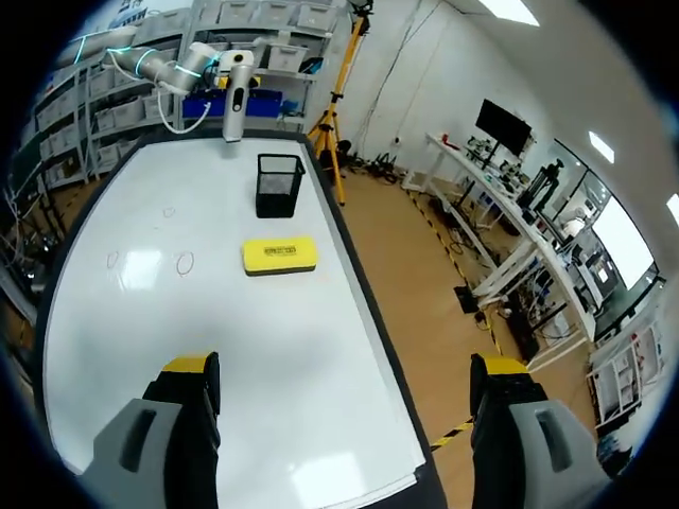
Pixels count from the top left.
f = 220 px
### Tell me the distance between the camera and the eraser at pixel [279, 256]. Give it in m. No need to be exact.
0.3 m

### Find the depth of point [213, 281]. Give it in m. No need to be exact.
0.3 m

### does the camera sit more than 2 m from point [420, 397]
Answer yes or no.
No

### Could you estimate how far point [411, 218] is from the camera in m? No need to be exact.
2.1 m

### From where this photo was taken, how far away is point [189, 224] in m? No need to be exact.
0.3 m

